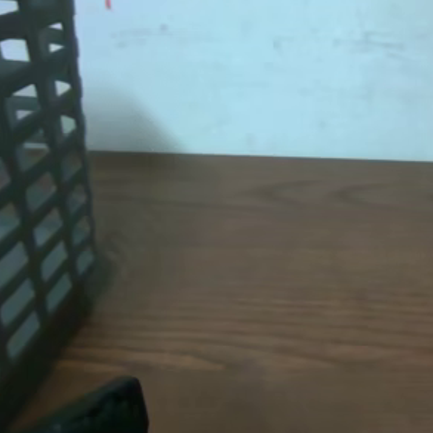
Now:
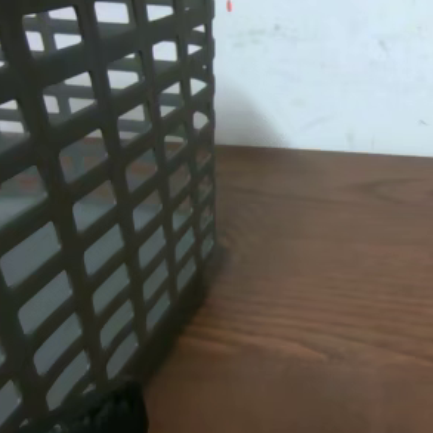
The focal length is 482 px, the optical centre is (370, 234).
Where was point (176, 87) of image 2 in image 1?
[31, 90]
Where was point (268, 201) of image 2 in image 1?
[160, 209]
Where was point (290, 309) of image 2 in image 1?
[184, 321]
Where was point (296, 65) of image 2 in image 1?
[186, 66]
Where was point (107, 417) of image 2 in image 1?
on the gripper
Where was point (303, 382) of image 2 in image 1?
[197, 396]
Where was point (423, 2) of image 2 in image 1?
[314, 3]
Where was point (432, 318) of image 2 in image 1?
[332, 319]
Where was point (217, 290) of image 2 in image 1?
[103, 307]
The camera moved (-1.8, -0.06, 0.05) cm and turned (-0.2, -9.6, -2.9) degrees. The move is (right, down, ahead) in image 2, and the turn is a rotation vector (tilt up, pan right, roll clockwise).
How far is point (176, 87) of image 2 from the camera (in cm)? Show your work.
Match in image 1: (31, 90)
Lens distortion: too large to triangulate
Depth: about 27.2 cm
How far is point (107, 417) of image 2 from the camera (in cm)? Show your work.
Match in image 1: it moves with the camera, so can't triangulate
Depth: about 8.5 cm
